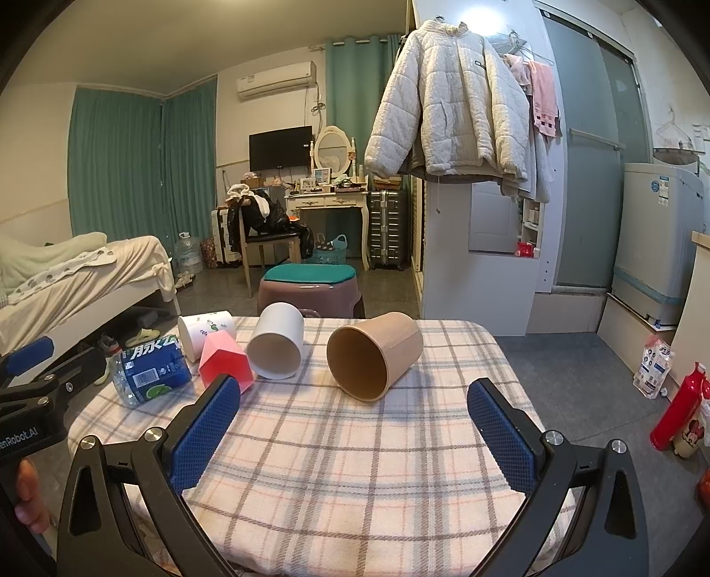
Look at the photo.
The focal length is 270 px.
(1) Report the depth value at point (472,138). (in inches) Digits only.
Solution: 33.4
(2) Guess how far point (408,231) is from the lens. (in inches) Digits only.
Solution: 92.6
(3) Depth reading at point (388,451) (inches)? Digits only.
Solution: 9.0
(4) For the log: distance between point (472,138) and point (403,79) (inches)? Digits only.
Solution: 13.9
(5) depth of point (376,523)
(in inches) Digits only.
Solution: 6.2
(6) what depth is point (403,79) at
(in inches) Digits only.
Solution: 30.7
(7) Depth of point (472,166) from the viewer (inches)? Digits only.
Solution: 35.6
